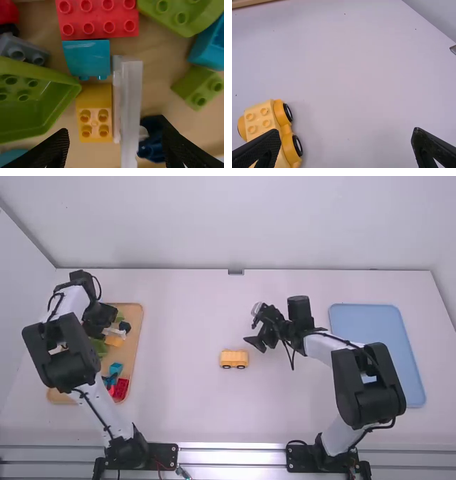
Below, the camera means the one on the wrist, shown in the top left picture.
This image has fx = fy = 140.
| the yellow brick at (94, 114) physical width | 0.031 m |
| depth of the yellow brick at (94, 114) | 0.120 m |
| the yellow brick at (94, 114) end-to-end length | 0.055 m |
